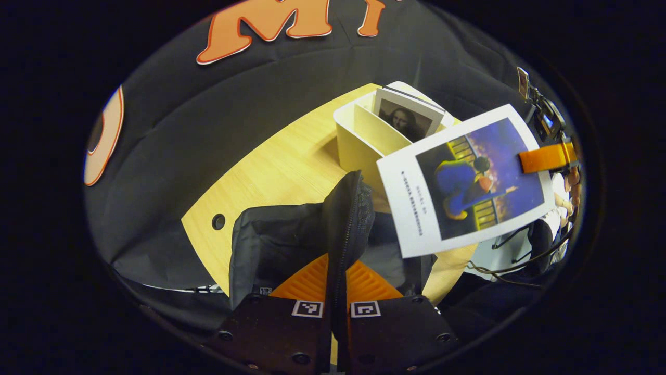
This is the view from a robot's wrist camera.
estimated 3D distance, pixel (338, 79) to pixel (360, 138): 18.1 inches
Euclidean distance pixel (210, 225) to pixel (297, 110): 21.8 inches
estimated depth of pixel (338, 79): 21.5 inches
